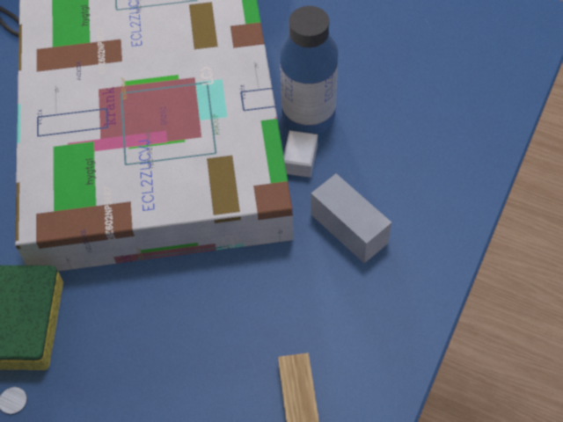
Has the block at column 350, row 218 got more than 41 centimeters of space between it and the camera? Write 1 for yes and 0 for no.
=> 1
Camera distance of the coin at column 13, row 400 (centimeters)?
=> Roughly 63.8 centimeters.
Estimate the real-world distance between the bottle at column 309, row 72 and the coin at column 13, row 400. Measure in centimeters.
=> Roughly 32.2 centimeters.
Quick one: depth of the bottle at column 309, row 72 (centimeters)?
=> Roughly 68.6 centimeters.
How far back from the lens is the box at column 145, row 132 (centimeters)?
=> Roughly 70.1 centimeters.
Under 100 centimeters from the camera, pixel column 84, row 356? Write 1 for yes and 0 for no.
=> 1
